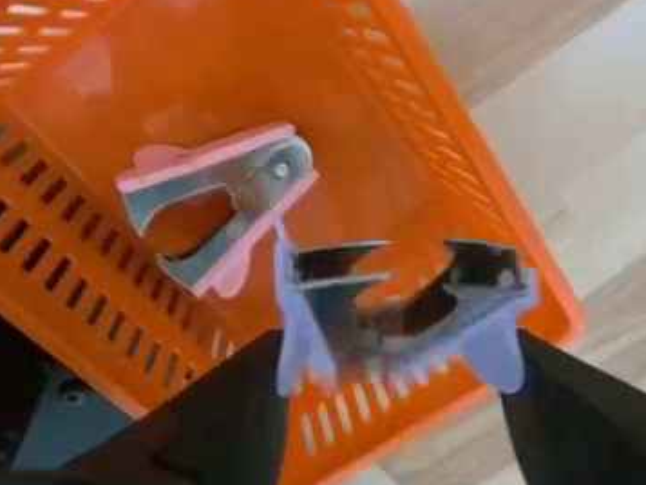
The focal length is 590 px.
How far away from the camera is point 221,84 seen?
6.87 inches

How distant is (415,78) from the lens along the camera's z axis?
4.97 inches

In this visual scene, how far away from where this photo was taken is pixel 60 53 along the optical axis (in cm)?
16.4

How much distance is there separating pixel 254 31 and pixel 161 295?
0.085 meters

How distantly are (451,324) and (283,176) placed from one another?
0.097 m

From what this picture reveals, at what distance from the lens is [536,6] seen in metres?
0.175

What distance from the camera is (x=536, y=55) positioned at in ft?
0.596

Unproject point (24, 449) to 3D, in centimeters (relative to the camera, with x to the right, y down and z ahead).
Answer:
(-7.4, 5.2, 14.7)

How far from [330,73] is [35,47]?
3.11 inches

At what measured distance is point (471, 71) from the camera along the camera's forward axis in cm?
18.2

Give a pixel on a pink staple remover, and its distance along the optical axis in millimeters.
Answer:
[218, 199], 184 millimeters

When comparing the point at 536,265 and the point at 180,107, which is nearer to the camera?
the point at 536,265

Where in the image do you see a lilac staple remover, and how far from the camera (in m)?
(397, 312), 0.089 m

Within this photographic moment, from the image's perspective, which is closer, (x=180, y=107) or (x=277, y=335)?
(x=277, y=335)

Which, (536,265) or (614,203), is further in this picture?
(614,203)

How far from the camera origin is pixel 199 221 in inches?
7.37

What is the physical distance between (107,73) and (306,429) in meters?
0.123

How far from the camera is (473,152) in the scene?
5.20 inches

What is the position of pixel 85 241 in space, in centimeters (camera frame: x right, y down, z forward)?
(-6.8, 0.0, 17.0)
